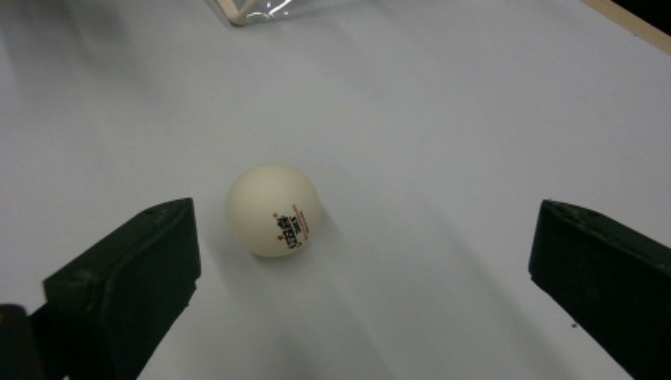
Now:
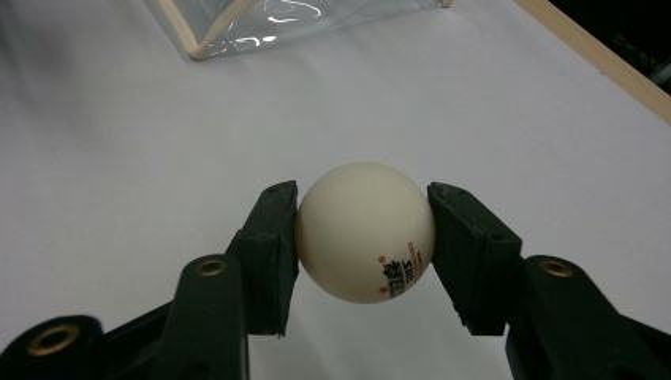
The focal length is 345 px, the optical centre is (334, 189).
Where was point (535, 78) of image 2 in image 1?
[566, 42]
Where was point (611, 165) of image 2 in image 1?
[652, 121]
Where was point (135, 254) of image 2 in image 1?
[188, 188]
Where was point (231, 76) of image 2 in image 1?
[270, 40]
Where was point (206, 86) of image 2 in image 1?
[247, 47]
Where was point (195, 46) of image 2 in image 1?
[235, 12]
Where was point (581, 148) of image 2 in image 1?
[619, 105]
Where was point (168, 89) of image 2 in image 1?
[212, 50]
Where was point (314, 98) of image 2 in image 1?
[349, 59]
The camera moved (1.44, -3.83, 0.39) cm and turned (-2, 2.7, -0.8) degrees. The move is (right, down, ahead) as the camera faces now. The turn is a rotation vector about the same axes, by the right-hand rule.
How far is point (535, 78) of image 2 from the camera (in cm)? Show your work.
Same point in image 1: (566, 42)
Lens distortion: small
With the camera's turn undone = (566, 42) rotated by (2, -2.7, 0.8) degrees = (548, 35)
Shift in y = 35 − 78 = -43 px
Pixels from centre = 35 − 189 = -154 px
Depth = (focal length × move down − pixels from centre × move ahead) / shift = (345 × (-3.83) − (-154) × 0.39) / (-43) = (-1321.35 − (-60.06)) / (-43) = -1261.29 / (-43) = 29.3 cm
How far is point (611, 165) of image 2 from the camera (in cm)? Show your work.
Same point in image 1: (652, 121)
Lens distortion: small
With the camera's turn undone = (652, 121) rotated by (2, -2.7, 0.8) degrees = (626, 116)
Shift in y = 116 − 165 = -49 px
Pixels from centre = 116 − 189 = -73 px
Depth = (focal length × move down − pixels from centre × move ahead) / shift = (345 × (-3.83) − (-73) × 0.39) / (-49) = (-1321.35 − (-28.47)) / (-49) = -1292.88 / (-49) = 26.4 cm
